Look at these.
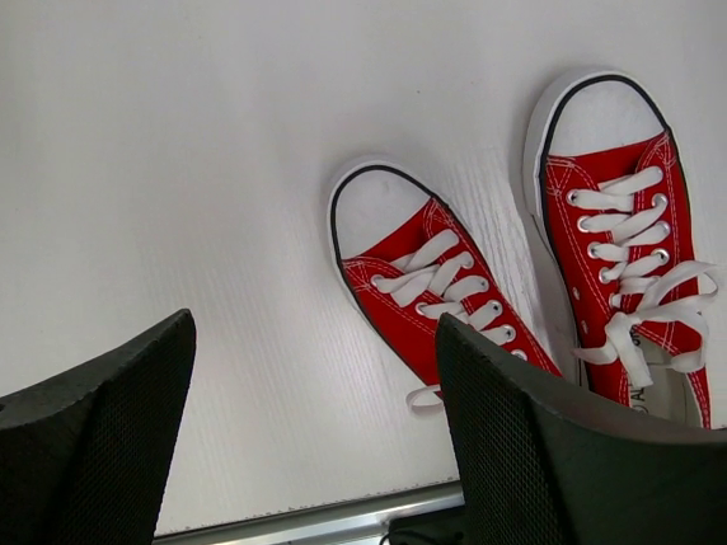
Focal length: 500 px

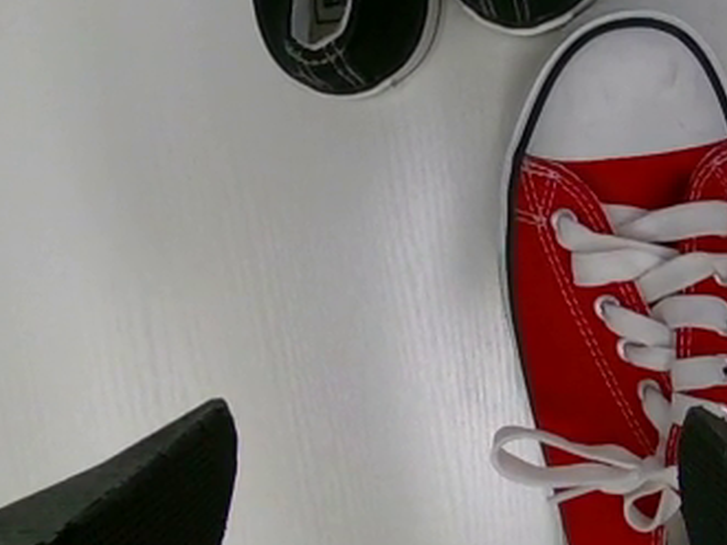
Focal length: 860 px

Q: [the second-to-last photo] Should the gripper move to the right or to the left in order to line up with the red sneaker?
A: right
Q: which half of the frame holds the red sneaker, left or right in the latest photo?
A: right
